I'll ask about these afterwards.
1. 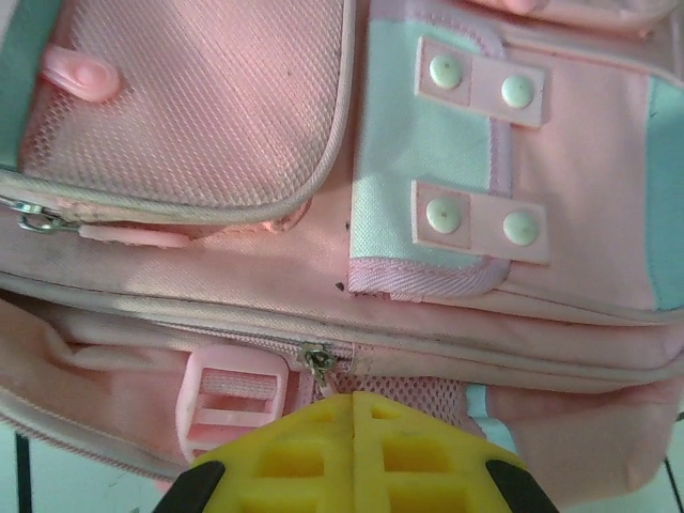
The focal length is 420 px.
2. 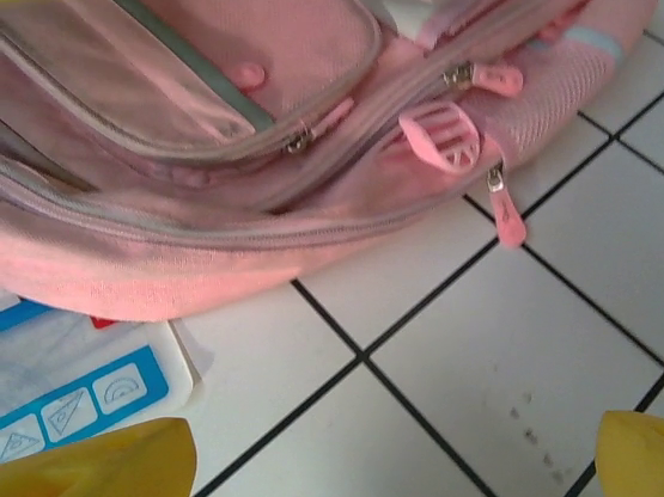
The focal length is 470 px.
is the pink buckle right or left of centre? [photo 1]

Left.

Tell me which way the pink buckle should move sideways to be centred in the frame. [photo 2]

Left.

